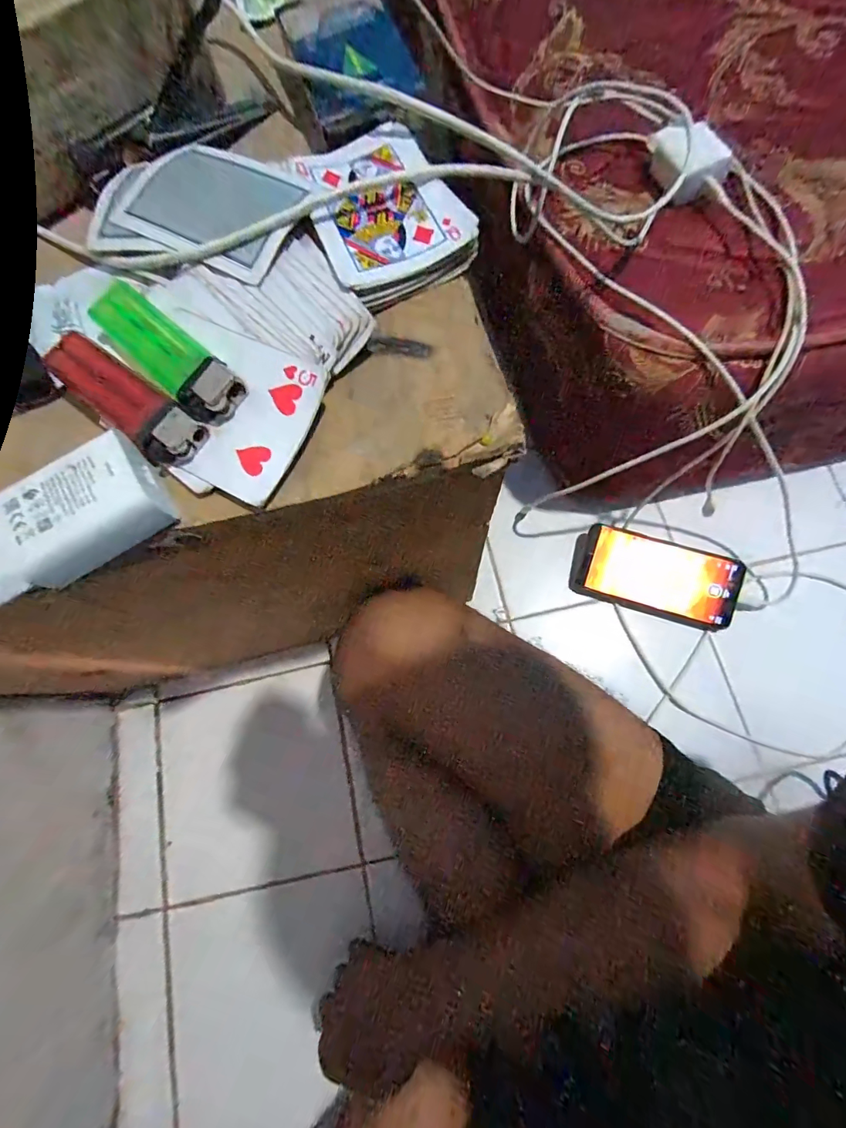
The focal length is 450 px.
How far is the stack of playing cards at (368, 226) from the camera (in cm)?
21.0
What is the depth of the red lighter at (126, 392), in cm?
18.8
